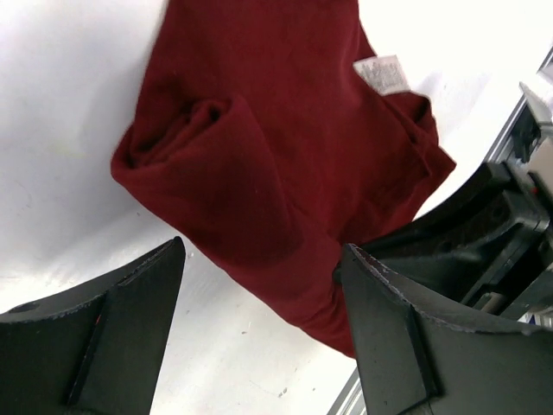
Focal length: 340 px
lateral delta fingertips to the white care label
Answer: Something like 7.6 cm right.
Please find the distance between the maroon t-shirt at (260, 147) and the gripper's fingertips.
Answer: roughly 4.9 cm
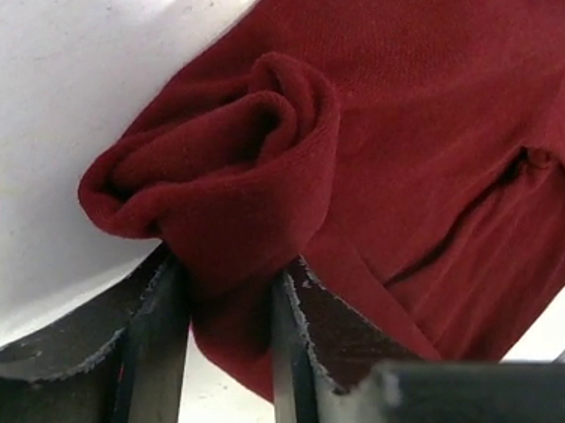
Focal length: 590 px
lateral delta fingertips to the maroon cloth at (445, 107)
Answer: Something like 6.3 cm right.
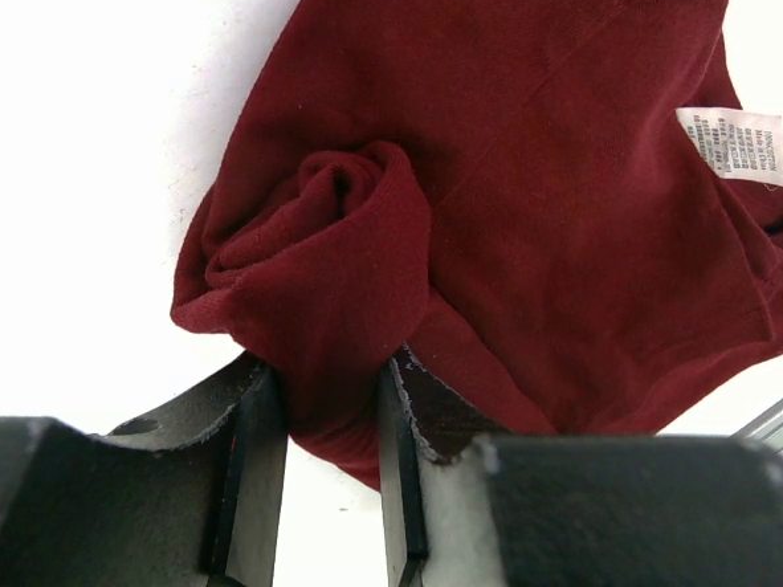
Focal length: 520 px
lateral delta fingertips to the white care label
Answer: Something like 12.3 cm right.
